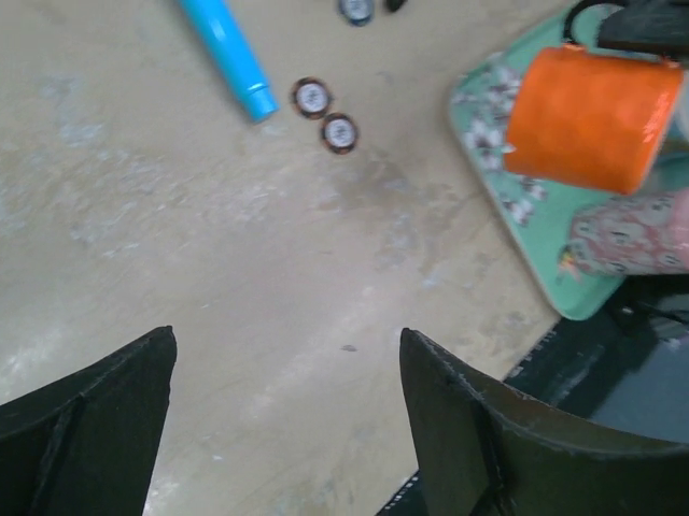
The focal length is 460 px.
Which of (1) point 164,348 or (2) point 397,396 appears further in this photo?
(2) point 397,396

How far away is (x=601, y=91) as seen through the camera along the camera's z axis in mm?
296

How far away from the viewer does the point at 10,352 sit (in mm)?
310

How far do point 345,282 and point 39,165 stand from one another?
0.27 meters

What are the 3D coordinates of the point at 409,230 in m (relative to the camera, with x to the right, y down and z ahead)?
(0.064, -0.027, 0.469)

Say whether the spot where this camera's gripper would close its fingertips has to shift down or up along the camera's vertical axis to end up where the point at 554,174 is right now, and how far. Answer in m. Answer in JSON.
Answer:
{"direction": "up", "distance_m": 0.083}

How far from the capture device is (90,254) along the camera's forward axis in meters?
0.34

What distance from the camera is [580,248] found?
55.7 cm

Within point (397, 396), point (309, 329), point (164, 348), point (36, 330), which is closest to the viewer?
point (164, 348)

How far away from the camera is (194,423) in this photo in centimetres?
36.2

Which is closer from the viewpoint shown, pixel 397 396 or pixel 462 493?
pixel 462 493

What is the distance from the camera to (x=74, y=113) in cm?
34.1

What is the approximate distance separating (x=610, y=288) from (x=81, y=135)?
582 mm

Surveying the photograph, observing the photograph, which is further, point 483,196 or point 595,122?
point 483,196

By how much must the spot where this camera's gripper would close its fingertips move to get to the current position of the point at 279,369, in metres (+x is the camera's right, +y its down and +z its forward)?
(-0.038, 0.071, 0.250)

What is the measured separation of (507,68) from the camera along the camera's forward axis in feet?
1.77

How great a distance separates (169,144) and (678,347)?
673 millimetres

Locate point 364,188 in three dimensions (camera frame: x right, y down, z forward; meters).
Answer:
(0.018, -0.067, 0.449)

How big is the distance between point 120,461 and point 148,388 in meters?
0.02

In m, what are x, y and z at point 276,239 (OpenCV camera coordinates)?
(-0.061, -0.016, 0.405)

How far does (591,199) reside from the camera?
585 millimetres

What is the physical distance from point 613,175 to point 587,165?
1.6 centimetres

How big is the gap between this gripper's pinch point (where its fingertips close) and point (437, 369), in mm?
56

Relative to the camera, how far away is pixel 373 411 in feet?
1.43

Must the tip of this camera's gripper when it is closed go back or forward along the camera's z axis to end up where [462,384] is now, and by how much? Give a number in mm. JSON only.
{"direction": "back", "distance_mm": 50}

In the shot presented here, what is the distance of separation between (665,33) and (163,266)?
0.37m

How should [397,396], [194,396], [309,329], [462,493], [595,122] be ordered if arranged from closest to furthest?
1. [462,493]
2. [595,122]
3. [194,396]
4. [309,329]
5. [397,396]
